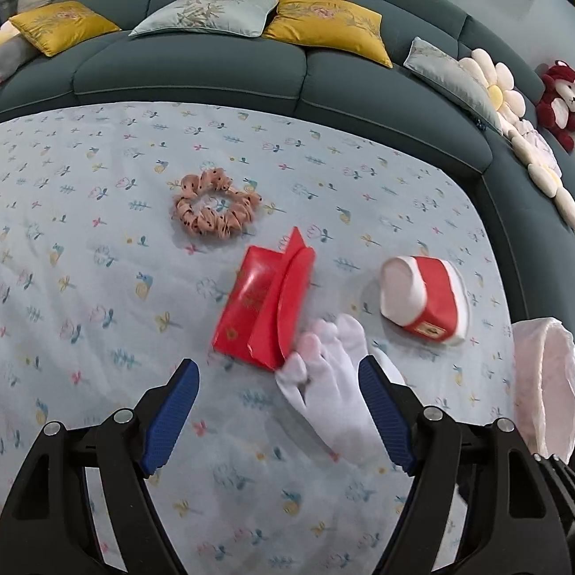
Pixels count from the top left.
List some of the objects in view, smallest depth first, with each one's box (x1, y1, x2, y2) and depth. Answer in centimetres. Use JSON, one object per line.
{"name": "red envelope", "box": [212, 227, 315, 371], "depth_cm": 16.3}
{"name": "white glove", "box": [276, 314, 386, 464], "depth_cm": 16.7}
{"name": "red and white container", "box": [380, 256, 470, 345], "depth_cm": 18.8}
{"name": "brown hair scrunchie", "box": [174, 168, 261, 239], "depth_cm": 21.6}

